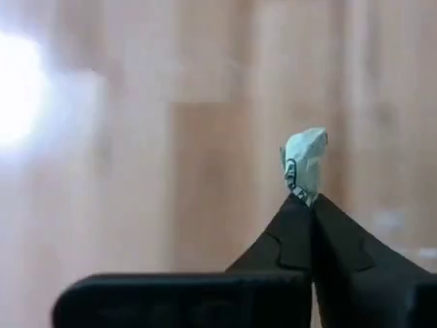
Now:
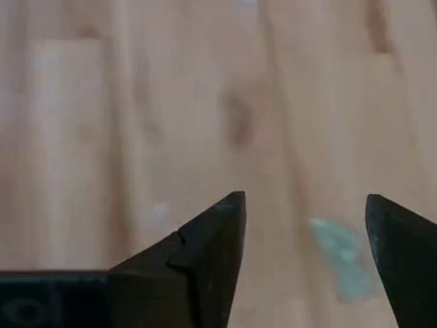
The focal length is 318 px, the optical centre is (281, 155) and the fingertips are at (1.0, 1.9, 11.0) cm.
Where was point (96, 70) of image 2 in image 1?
[321, 37]
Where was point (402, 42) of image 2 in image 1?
out of view
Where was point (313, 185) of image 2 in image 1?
out of view
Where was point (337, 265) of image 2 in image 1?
out of view
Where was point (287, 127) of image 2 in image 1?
out of view
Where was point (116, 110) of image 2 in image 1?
[341, 87]
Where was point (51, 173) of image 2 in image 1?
[262, 156]
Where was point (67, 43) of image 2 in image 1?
[292, 2]
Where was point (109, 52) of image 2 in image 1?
[337, 13]
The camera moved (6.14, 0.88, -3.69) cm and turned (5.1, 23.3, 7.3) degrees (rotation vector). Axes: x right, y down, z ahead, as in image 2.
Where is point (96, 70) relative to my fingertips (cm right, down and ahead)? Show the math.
In image 1: (321, 37)
Lens distortion: small
With the camera's turn undone = (321, 37) rotated by (-5.1, -23.3, -7.3) degrees = (176, 69)
Parallax in x = 176 - 96 = 80 px
Pixels from centre = 176 - 281 = -105 px
Depth = (focal length × move right - pixels from centre × move ahead) / parallax = (318 × 6.14 - (-105) × (-3.69)) / 80 = (1952.52 - 387.45) / 80 = 1565.07 / 80 = 19.6 cm
Right of the camera ≈ -11.6 cm
Down from the camera ≈ -5.2 cm
From the fingertips = (right, down, depth) - fingertips = (-11.6, -5.2, 19.6) - (1.0, 1.9, 11.0) = (-12.6, -7.1, 8.6) cm
Between the fingers? no
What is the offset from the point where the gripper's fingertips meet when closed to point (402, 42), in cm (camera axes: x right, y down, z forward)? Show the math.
In image 1: out of view, so can't triangulate
Depth by eye ≈ 23.8 cm
Right of the camera = (x - centre x) × depth / focal length = (402 - 281) × 23.8 / 318 = 9.1 cm
Down from the camera = (y - centre y) × depth / focal length = (42 - 155) × 23.8 / 318 = -8.5 cm
From the fingertips = (right, down, depth) - fingertips = (9.1, -8.5, 23.8) - (1.0, 1.9, 11.0) = (8.1, -10.4, 12.8) cm
Between the fingers? no
